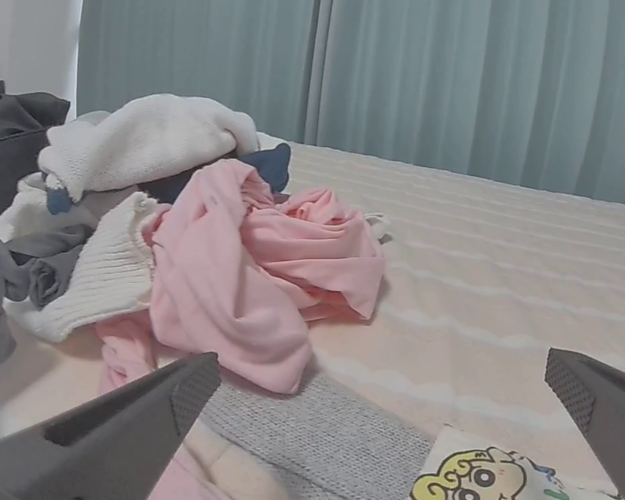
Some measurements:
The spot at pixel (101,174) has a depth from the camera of 237 millimetres.
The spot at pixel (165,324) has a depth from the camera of 184 millimetres.
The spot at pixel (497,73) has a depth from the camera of 956 millimetres.
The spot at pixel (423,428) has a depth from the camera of 180 millimetres.
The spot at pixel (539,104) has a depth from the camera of 938 millimetres.
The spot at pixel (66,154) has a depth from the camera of 223 millimetres.
